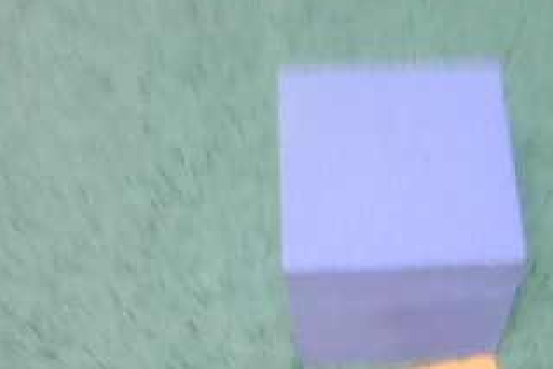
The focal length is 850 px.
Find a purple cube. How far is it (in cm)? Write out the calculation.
Position in the image: (402, 227)
Opposite edges: (284, 216), (518, 208)
Apparent size = √((518 − 284)² + (216 − 208)²) = 234 px
Actual size ≈ 5.9 cm
Depth = focal length × actual size ÷ apparent size = 850 × 5.9 ÷ 234 = 21.4 cm
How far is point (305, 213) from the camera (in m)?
0.213
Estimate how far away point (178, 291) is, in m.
0.269
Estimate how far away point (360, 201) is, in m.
0.214
